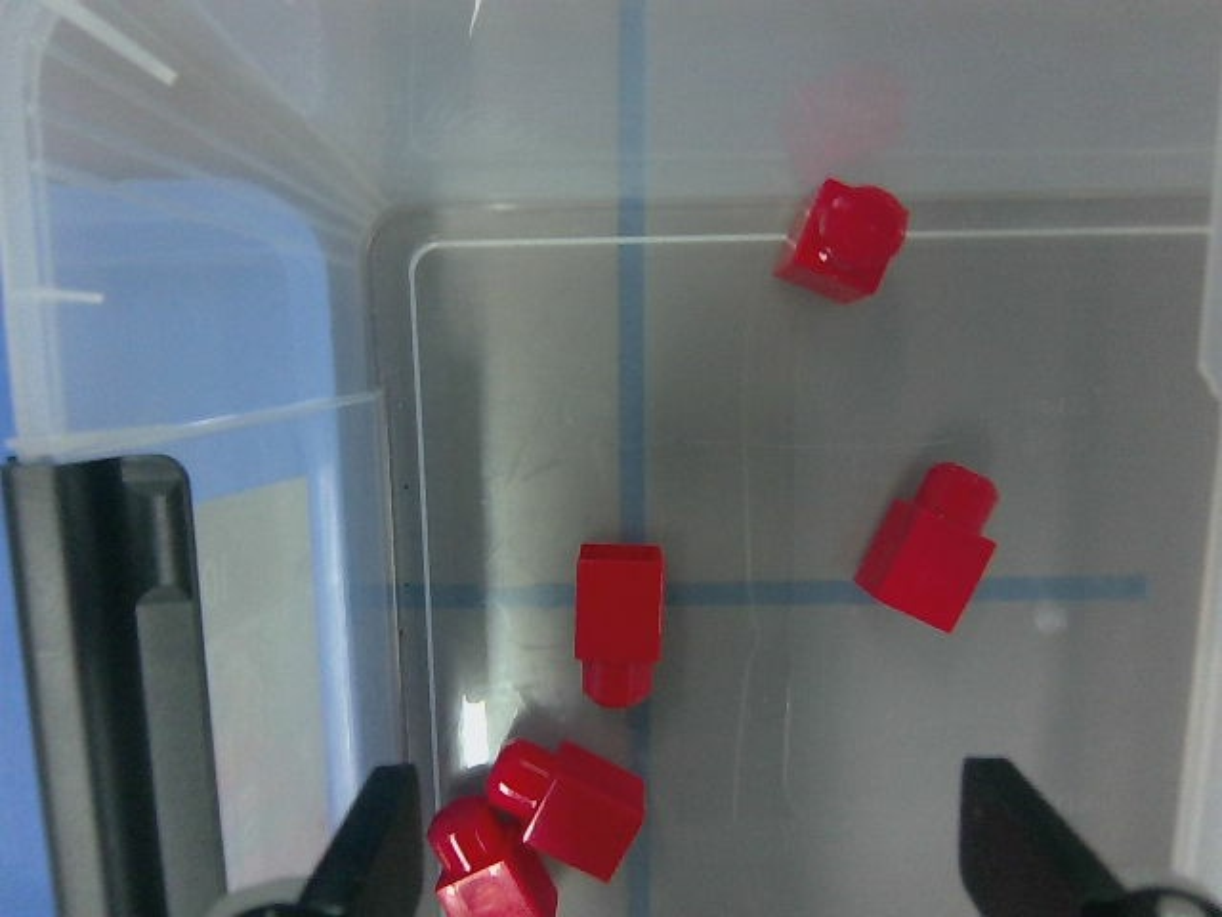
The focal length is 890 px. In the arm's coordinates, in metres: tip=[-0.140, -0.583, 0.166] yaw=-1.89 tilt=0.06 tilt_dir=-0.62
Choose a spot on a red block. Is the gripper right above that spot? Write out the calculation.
Red block: pixel (619, 614)
Where the gripper would land: (646, 598)
Gap right in the image: about -0.010 m
Gap up in the image: about -0.005 m
Image right, in the arm's axes = (cos(yaw), sin(yaw)) = (cos(-1.89), sin(-1.89)) = (-0.314, -0.949)
Image up, in the arm's axes = (-sin(yaw), cos(yaw)) = (0.949, -0.314)
Move = gap right * image right + gap up * image up = -0.010 * (-0.314, -0.949) + (-0.005) * (0.949, -0.314) = (-0.002, 0.011) m
Target = tip + move = (-0.140, -0.583) + (-0.002, 0.011) = (-0.142, -0.572) m
Distance to move = sqrt((-0.002)^2 + 0.011^2) = 0.011 m
Lined up (within 0.02 m)? 0.011 < 0.02, so yes
